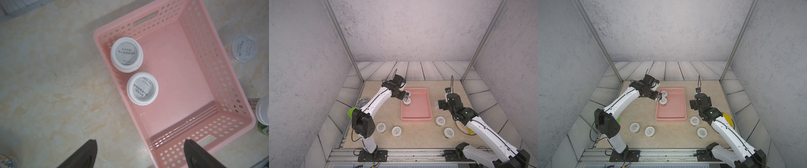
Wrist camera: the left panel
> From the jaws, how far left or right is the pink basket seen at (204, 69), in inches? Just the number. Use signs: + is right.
7.6
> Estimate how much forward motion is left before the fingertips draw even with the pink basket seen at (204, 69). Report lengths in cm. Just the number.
20.5
